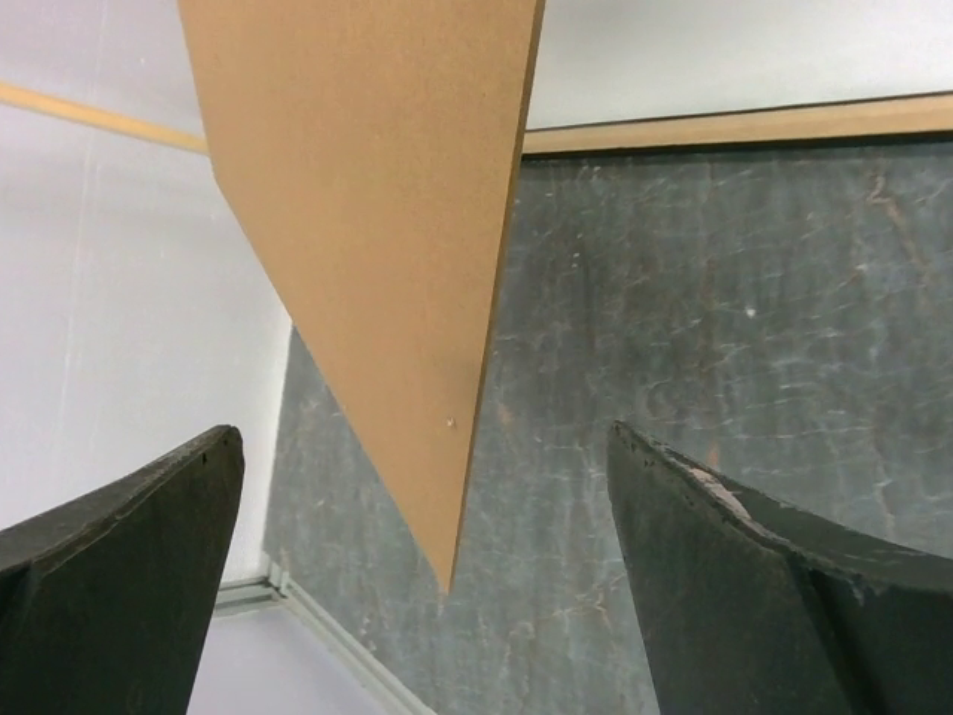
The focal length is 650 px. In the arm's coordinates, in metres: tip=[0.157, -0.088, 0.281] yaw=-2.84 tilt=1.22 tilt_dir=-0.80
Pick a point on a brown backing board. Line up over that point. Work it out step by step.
Brown backing board: at (365, 93)
Spot straight below the gripper: (849, 431)
Offset right in the image: about -0.048 m
Offset up in the image: about 0.111 m
Image right, in the arm's axes = (cos(yaw), sin(yaw)) = (cos(-2.84), sin(-2.84)) = (-0.955, -0.297)
Image up, in the arm's axes = (-sin(yaw), cos(yaw)) = (0.297, -0.955)
Move = offset right * image right + offset up * image up = -0.048 * (-0.955, -0.297) + 0.111 * (0.297, -0.955) = (0.079, -0.092) m
Goal = tip + move = (0.157, -0.088) + (0.079, -0.092) = (0.236, -0.180) m
Length of the move = sqrt(0.079^2 + (-0.092)^2) = 0.121 m
Lined up to begin with (within 0.02 m)? 0.121 >= 0.02, so no
